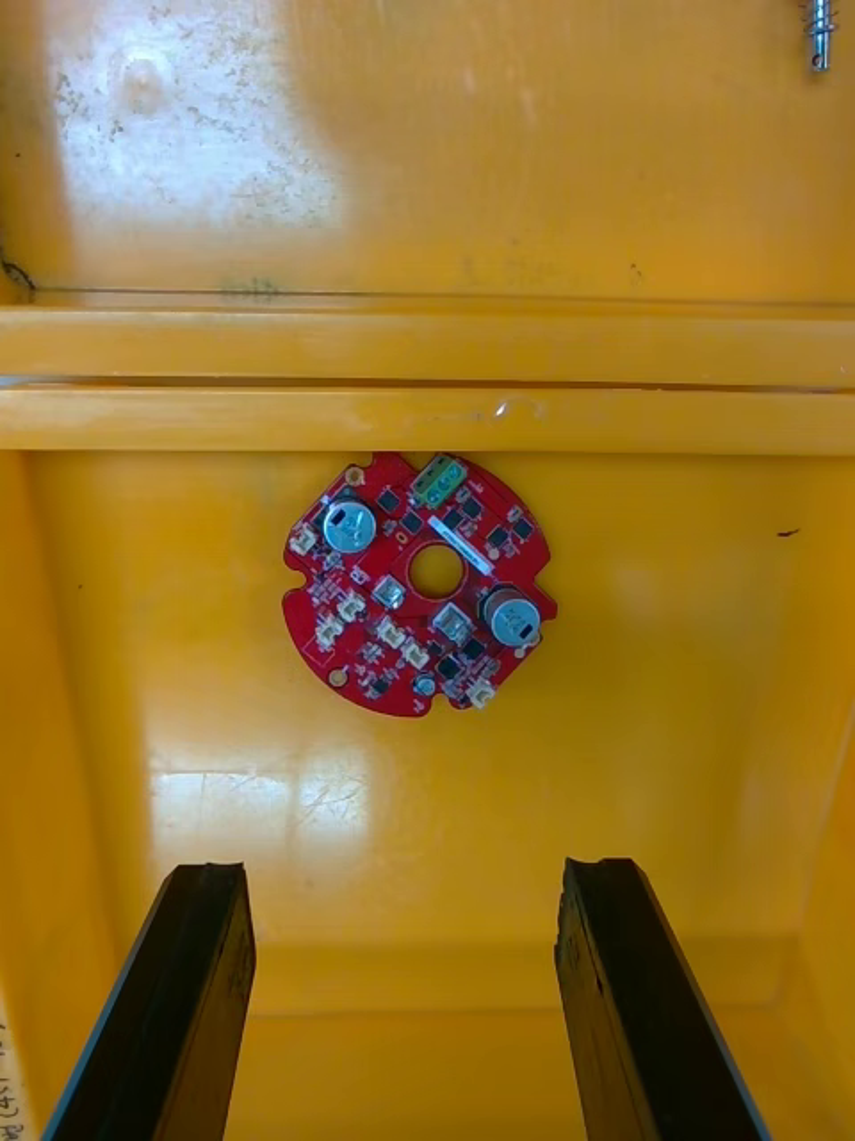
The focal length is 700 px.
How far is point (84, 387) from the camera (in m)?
0.167
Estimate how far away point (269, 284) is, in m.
0.216
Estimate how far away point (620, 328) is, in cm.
16.0
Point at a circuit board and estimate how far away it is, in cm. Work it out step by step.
Location: (419, 582)
Opposite edges: (326, 683), (508, 487)
Apparent span = √((508 - 326)² + (683 - 487)²) = 267 px
Real span ≈ 9.2 cm
Distance = focal length × real span / apparent span = 700 × 9.2 / 267 = 24.1 cm
